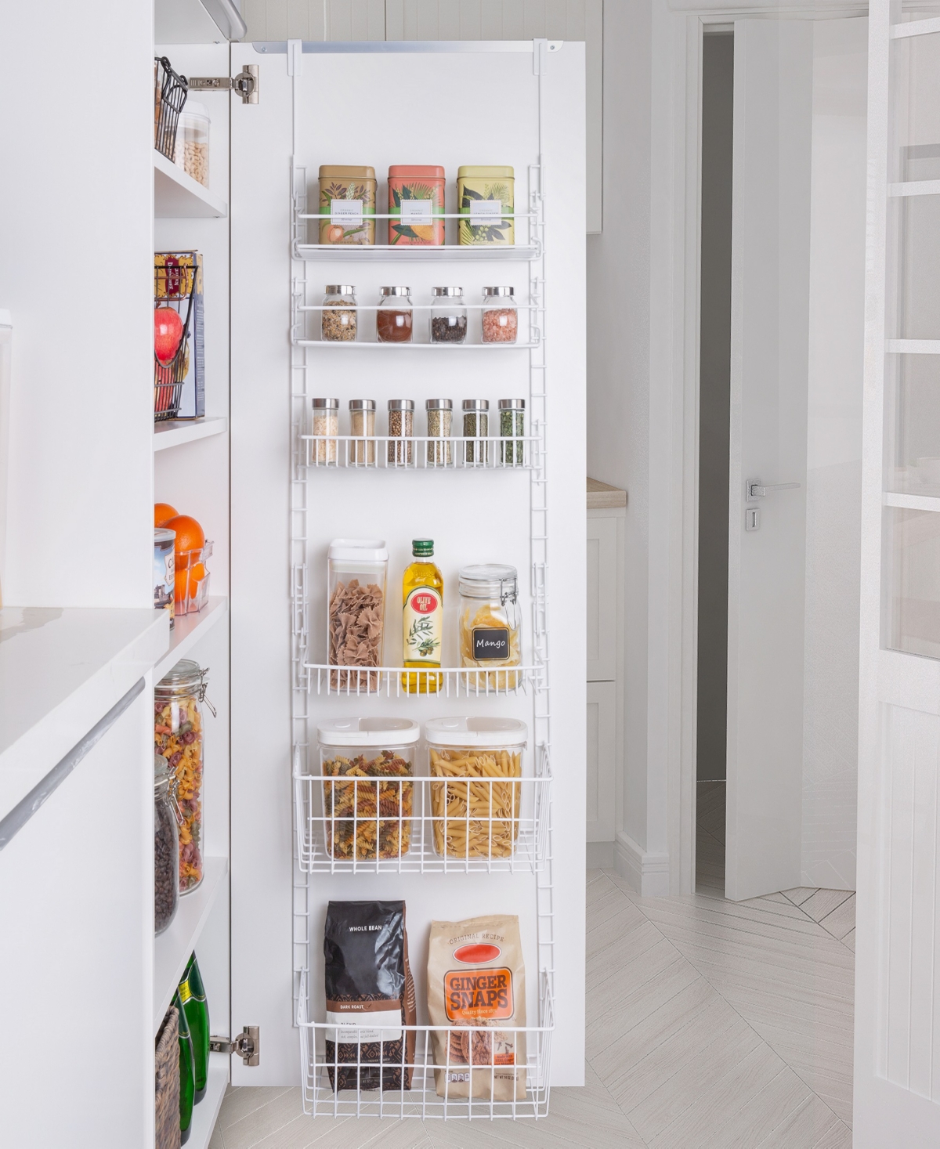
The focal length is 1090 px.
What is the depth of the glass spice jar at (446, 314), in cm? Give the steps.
Opposite edges: (449, 286), (448, 342)
Actual size ≈ 9.2 cm
Apparent size = √((449 − 448)² + (342 − 286)²) = 56 px
Distance from the camera = focal length × actual size ÷ apparent size = 1090 × 9.2 ÷ 56 = 179.1 cm
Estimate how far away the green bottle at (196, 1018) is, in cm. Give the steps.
Opposite edges: (192, 951), (196, 1103)
Actual size ≈ 26.2 cm
Apparent size = √((196 − 192)² + (1103 − 951)²) = 152 px
Distance from the camera = focal length × actual size ÷ apparent size = 1090 × 26.2 ÷ 152 = 187.9 cm
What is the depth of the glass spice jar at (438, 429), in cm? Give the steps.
Opposite edges: (439, 398), (438, 465)
Actual size ≈ 10.9 cm
Apparent size = √((439 − 438)² + (465 − 398)²) = 67 px
Distance from the camera = focal length × actual size ÷ apparent size = 1090 × 10.9 ÷ 67 = 177.3 cm
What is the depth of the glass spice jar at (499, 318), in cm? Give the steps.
Opposite edges: (500, 286), (499, 342)
Actual size ≈ 9.2 cm
Apparent size = √((500 − 499)² + (342 − 286)²) = 56 px
Distance from the camera = focal length × actual size ÷ apparent size = 1090 × 9.2 ÷ 56 = 179.1 cm
